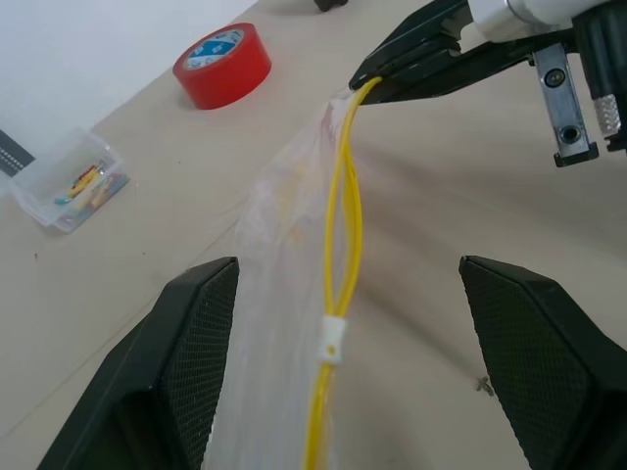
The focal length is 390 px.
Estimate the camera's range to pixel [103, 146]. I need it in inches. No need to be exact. 16 in
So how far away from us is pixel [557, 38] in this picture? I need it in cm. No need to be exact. 14 cm
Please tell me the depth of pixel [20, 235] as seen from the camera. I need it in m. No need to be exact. 0.43 m
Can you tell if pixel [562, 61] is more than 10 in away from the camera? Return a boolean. false
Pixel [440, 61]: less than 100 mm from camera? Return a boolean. false
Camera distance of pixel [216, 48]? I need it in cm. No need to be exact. 45 cm
